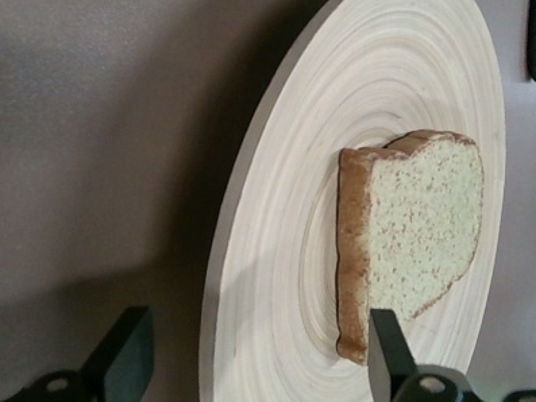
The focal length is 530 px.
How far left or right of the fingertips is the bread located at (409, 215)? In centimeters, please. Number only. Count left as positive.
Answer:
-7.8
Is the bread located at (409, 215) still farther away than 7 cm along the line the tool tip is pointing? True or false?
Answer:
True.
